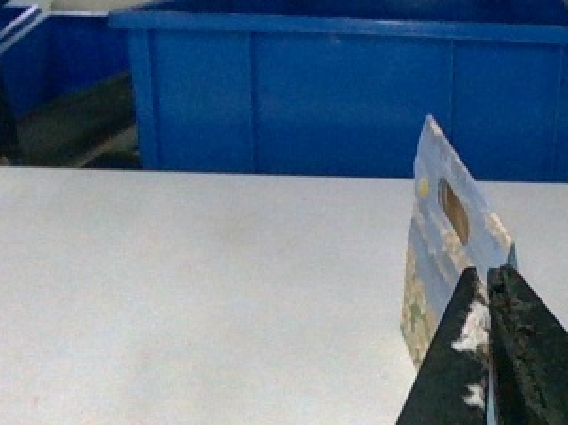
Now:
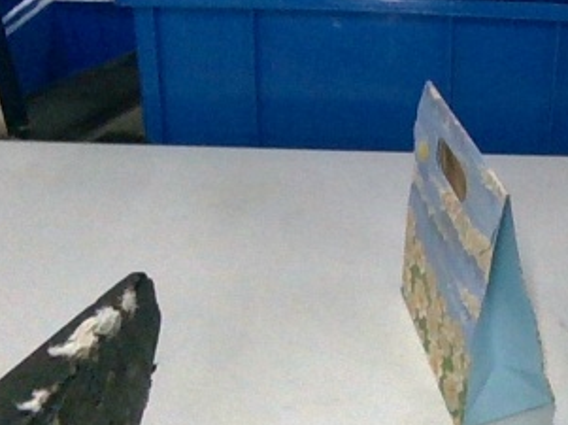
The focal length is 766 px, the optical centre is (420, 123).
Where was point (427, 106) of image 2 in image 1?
[428, 142]
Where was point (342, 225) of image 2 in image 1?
[340, 257]
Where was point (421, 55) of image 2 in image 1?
[422, 78]
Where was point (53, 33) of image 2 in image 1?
[50, 48]
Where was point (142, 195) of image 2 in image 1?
[135, 224]
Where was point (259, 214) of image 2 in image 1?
[255, 244]
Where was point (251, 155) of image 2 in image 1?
[248, 182]
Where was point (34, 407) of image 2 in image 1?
on the gripper
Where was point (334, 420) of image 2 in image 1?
out of view
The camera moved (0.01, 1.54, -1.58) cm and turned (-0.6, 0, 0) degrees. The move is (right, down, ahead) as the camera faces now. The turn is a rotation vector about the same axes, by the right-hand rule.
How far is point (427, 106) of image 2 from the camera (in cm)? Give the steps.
Same point in image 1: (428, 142)
Lens distortion: small
With the camera's turn undone = (428, 142) rotated by (0.6, 0, 0) degrees = (428, 134)
Disparity in y = 134 − 106 = 28 px
Pixels from centre = 134 − 123 = 11 px
Depth = (focal length × move down − pixels from centre × move ahead) ÷ disparity = (766 × 1.54 − 11 × (-1.58)) ÷ 28 = (1179.64 − (-17.38)) ÷ 28 = 1197.02 ÷ 28 = 42.8 cm
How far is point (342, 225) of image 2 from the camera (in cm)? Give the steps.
Same point in image 1: (340, 257)
Lens distortion: small
With the camera's turn undone = (340, 257) rotated by (0.6, 0, 0) degrees = (340, 249)
Disparity in y = 249 − 225 = 24 px
Pixels from centre = 249 − 123 = 126 px
Depth = (focal length × move down − pixels from centre × move ahead) ÷ disparity = (766 × 1.54 − 126 × (-1.58)) ÷ 24 = (1179.64 − (-199.08)) ÷ 24 = 1378.72 ÷ 24 = 57.4 cm
